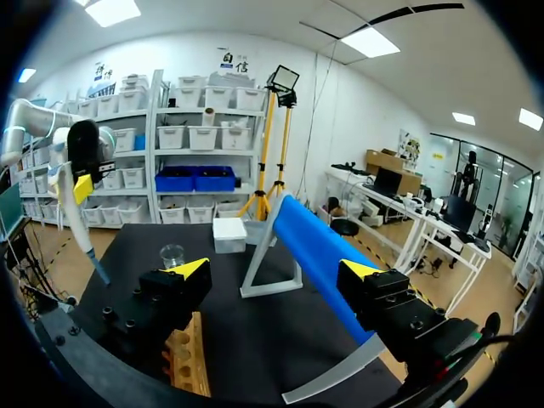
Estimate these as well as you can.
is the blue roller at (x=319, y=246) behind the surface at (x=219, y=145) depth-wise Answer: No.
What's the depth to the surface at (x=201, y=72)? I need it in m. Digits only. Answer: 1.707
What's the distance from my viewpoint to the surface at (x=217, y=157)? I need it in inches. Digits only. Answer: 86.1
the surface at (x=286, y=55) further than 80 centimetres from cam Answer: Yes.
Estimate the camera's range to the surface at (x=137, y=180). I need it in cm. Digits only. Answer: 151.9
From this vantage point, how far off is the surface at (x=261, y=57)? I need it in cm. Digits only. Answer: 186.6
